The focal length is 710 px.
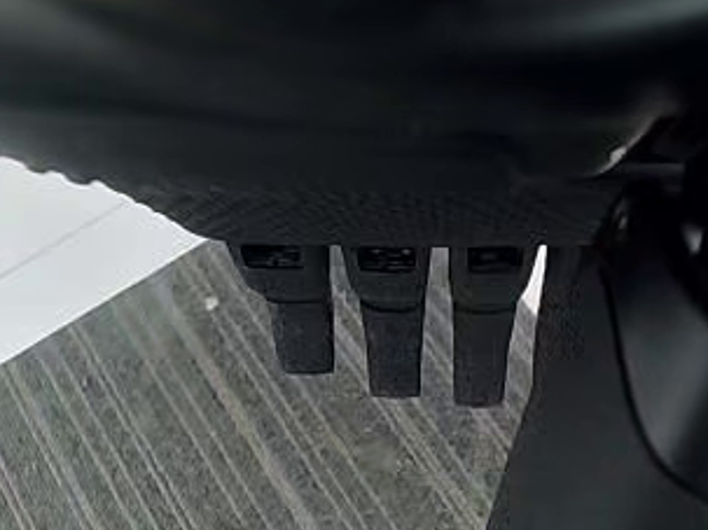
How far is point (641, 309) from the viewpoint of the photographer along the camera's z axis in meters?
0.059

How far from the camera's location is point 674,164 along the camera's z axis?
0.062 meters

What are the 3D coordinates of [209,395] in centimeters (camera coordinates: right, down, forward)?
(-11.4, 10.6, 58.1)

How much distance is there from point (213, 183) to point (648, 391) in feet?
0.151

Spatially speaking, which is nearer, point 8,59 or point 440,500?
point 8,59

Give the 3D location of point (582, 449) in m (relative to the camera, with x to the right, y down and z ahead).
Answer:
(0.022, 0.018, 0.065)

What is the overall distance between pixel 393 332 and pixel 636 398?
0.300 ft

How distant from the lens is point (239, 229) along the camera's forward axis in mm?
92

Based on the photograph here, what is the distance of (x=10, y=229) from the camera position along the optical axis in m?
0.560

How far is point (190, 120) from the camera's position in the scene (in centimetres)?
6.5

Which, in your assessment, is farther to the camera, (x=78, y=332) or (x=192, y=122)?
(x=78, y=332)

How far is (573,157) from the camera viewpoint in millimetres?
64

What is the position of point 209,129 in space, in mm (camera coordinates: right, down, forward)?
(-12, -11, 66)

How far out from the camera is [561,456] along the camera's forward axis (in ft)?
0.221

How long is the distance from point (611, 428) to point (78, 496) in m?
0.568

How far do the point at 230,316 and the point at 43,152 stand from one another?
544 mm

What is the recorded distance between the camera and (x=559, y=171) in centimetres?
6.7

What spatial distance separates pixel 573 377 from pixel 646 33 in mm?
32

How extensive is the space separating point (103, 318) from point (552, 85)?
0.609 metres

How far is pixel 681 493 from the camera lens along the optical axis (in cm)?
5.6

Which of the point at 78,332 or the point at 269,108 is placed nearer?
the point at 269,108
